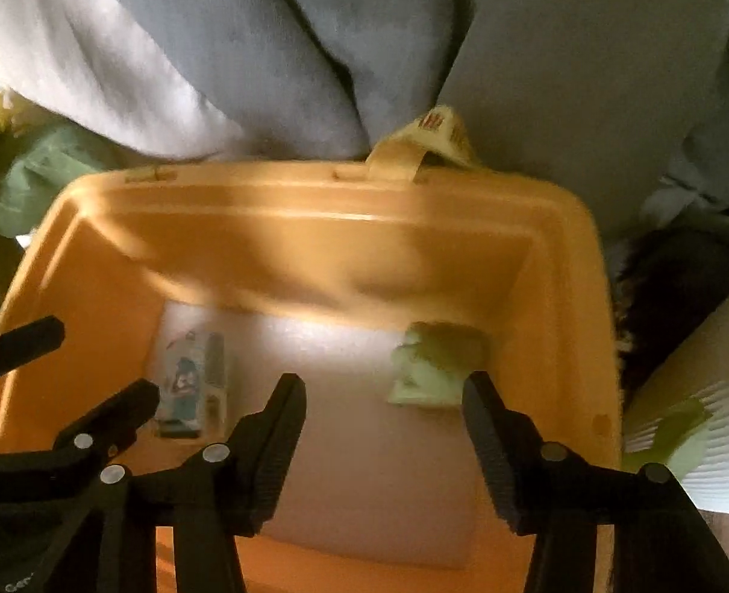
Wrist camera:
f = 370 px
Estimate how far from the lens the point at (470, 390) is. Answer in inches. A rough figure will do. 4
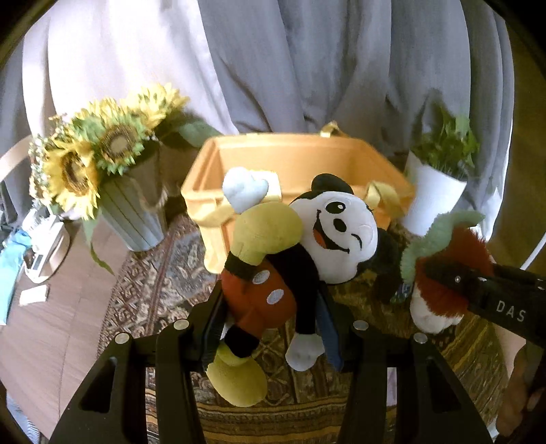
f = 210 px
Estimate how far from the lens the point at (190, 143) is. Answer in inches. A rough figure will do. 12
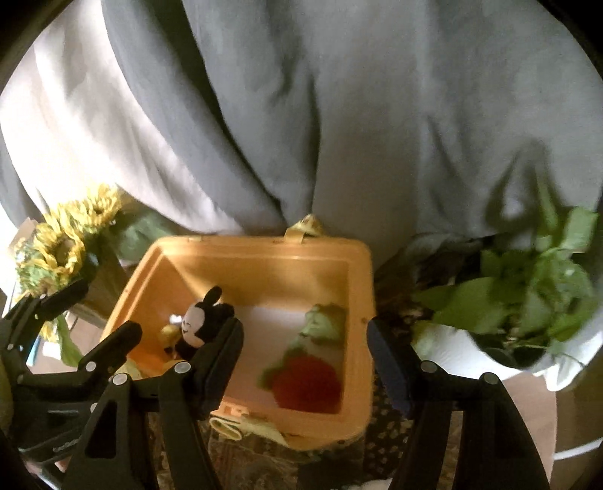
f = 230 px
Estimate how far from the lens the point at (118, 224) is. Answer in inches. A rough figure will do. 10
